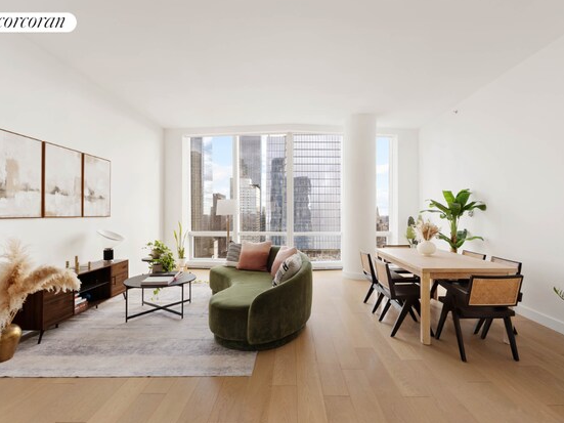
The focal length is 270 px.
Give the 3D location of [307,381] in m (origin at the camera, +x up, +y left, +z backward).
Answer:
(-1.34, -0.21, -2.16)

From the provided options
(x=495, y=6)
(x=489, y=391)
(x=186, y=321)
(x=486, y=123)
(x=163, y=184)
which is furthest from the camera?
(x=163, y=184)

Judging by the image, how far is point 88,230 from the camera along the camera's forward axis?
4092mm

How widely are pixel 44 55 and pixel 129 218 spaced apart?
263cm

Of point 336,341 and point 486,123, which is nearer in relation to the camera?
point 336,341

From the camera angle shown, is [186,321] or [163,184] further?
[163,184]

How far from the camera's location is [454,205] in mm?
4229

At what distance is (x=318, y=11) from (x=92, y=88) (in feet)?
11.5

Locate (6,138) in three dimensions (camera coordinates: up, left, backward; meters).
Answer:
(0.74, 2.80, -2.92)

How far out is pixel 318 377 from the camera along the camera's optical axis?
7.27 feet

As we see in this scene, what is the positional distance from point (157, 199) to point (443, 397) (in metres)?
5.93

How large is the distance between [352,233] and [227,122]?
3515 millimetres

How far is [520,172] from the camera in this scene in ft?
11.4

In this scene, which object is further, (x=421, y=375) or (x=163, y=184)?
(x=163, y=184)

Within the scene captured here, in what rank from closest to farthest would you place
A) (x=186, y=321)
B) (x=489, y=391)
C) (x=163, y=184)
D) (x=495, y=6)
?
(x=489, y=391) → (x=495, y=6) → (x=186, y=321) → (x=163, y=184)

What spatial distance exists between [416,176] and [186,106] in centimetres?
509

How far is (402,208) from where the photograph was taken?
246 inches

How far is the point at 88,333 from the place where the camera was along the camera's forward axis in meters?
3.07

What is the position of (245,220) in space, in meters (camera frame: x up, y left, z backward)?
(-0.22, 0.85, -6.48)

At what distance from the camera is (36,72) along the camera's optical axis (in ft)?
10.8

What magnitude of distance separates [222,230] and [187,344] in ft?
12.7

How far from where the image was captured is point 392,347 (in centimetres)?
269

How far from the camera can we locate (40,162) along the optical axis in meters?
3.31
